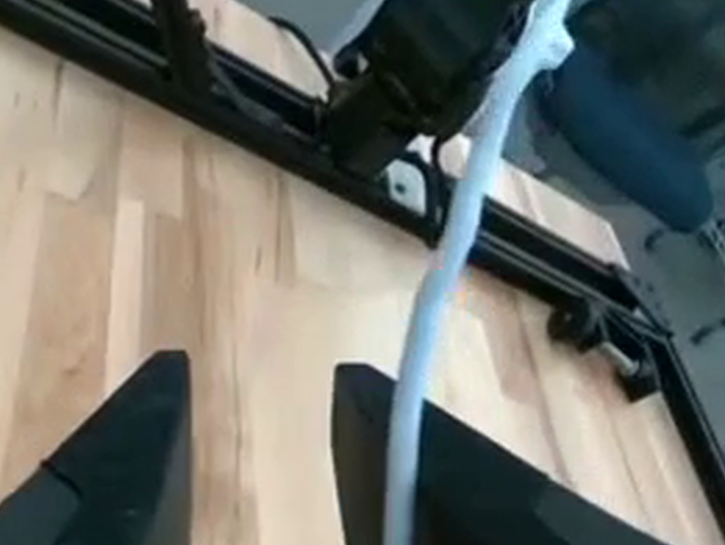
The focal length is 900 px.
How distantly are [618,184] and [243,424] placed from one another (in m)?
1.85

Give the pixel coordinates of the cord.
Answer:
(484,179)

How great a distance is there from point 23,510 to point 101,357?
1.216 ft

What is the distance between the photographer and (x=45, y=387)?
1.274 ft

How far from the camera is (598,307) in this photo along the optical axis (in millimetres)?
769

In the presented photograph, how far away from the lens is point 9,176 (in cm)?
44.3

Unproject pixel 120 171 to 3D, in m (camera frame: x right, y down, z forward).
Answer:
(-0.141, -0.059, 0.507)

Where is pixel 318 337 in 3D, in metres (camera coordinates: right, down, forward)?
(-0.029, 0.039, 0.547)

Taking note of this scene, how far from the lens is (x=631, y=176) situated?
214.8 cm

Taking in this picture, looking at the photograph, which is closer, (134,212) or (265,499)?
(265,499)

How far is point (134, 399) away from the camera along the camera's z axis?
89 millimetres

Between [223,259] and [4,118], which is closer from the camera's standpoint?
[4,118]

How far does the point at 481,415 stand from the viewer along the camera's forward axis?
24.41 inches

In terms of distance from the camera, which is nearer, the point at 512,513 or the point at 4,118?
the point at 512,513

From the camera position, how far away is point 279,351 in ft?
1.69

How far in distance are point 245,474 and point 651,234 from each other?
10.339ft

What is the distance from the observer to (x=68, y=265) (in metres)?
0.44

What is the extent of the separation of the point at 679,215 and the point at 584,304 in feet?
5.08
